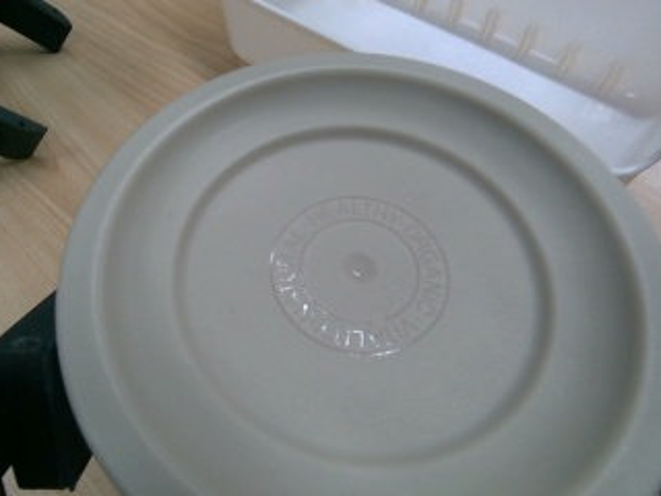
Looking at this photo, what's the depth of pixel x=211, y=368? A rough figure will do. Estimated at 7 cm.
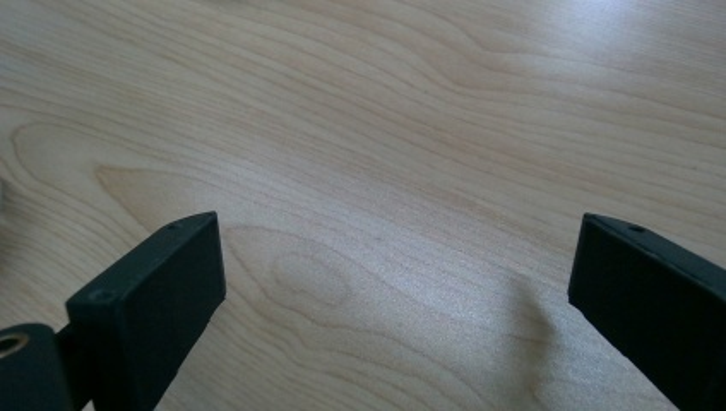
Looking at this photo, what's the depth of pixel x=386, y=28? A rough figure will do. Estimated at 16 cm.
